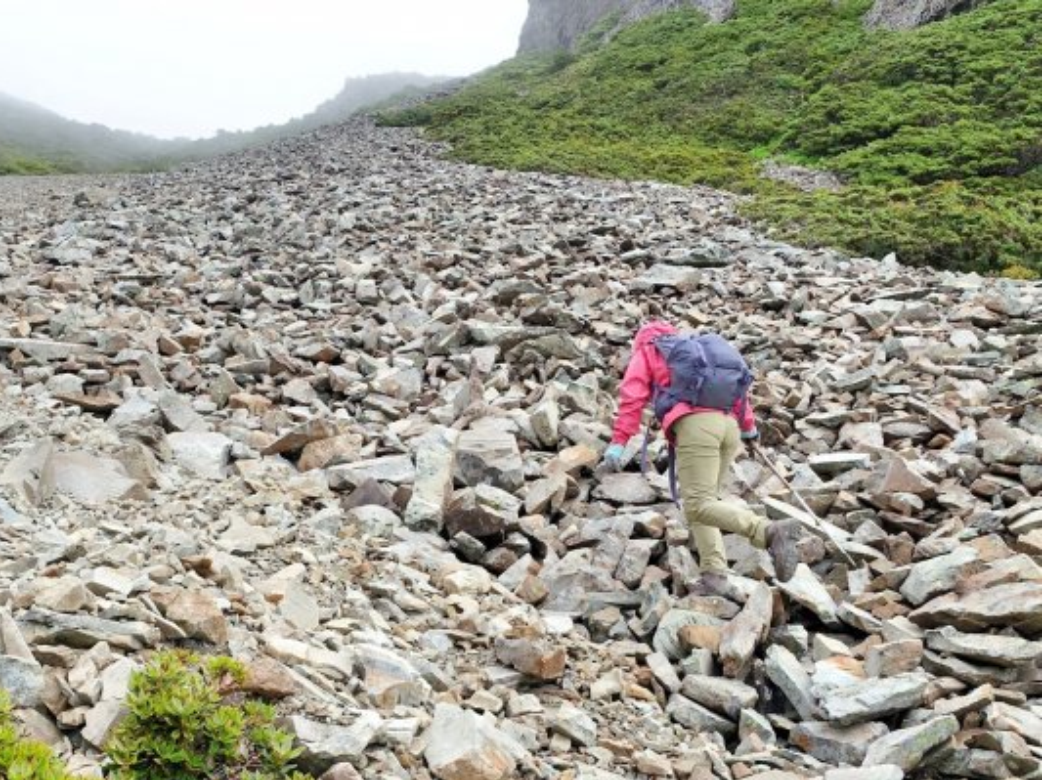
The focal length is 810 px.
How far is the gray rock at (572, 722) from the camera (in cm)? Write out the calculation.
Edges: (550, 714), (596, 740)
Physical size ≈ 32.5 cm
Apparent size = √((596 - 550)² + (740 - 714)²) = 53 px
Distance = focal length · physical size / apparent size = 810 · 32.5 / 53 = 496.7 cm
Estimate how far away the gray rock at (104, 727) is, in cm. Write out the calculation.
Edges: (123, 698), (90, 746)
Physical size ≈ 27.8 cm
Apparent size = √((123 - 90)² + (746 - 698)²) = 58 px
Distance = focal length · physical size / apparent size = 810 · 27.8 / 58 = 388.2 cm
